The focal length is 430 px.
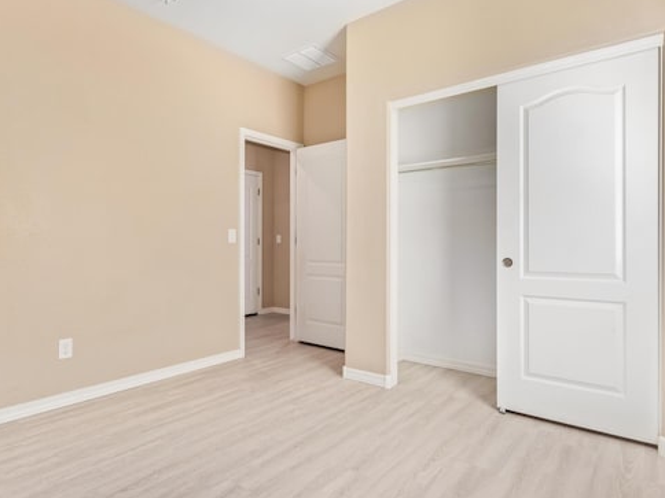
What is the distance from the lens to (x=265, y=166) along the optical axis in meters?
6.52

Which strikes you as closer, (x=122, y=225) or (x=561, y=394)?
(x=561, y=394)

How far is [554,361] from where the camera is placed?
2.65m

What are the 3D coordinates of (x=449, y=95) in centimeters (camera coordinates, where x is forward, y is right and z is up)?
(300, 80, 106)

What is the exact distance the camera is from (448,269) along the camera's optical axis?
3744 mm

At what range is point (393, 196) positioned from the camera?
3296mm

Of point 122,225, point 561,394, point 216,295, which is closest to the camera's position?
point 561,394

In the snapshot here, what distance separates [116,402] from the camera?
9.30 feet

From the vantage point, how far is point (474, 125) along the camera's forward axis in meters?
3.60

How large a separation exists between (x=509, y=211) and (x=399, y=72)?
4.33 feet

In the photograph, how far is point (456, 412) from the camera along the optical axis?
280 cm

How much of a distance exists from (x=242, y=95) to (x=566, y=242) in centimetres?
302

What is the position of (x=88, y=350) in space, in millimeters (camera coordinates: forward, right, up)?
(2908, -1724, -717)

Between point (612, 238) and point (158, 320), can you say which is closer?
point (612, 238)

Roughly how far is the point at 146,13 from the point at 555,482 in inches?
157

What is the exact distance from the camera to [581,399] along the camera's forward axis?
2553 mm

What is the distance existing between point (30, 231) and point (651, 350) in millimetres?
3652

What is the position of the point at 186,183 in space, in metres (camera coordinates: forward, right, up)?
(3.53, -1.24, 0.56)

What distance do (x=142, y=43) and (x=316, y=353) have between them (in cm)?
311

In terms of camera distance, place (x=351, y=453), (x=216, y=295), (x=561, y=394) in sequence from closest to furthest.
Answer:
(x=351, y=453) < (x=561, y=394) < (x=216, y=295)

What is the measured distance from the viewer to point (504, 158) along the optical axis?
2.76m

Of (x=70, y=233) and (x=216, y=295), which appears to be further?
(x=216, y=295)

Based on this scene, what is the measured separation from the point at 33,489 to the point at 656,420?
3.04 m
